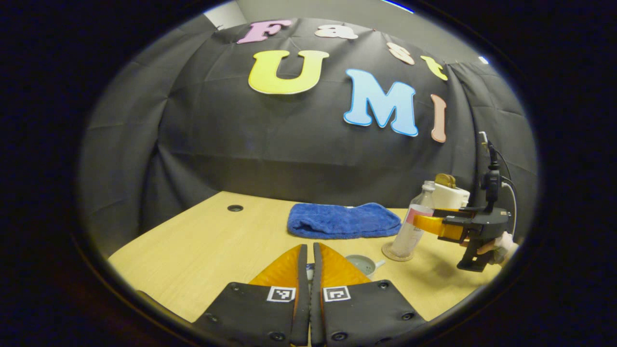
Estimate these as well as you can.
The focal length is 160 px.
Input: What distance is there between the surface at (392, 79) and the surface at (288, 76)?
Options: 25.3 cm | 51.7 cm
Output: 51.7 cm
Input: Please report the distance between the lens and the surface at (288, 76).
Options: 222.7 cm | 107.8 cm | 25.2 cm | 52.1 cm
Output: 52.1 cm
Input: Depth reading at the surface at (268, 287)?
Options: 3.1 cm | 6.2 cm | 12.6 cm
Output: 6.2 cm
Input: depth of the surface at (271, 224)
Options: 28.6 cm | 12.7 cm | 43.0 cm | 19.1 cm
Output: 43.0 cm
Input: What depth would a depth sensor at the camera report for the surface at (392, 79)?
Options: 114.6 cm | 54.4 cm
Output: 54.4 cm
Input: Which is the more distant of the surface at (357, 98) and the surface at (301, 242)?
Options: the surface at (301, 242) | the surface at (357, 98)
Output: the surface at (357, 98)
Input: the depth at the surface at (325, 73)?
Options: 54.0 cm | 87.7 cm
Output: 54.0 cm
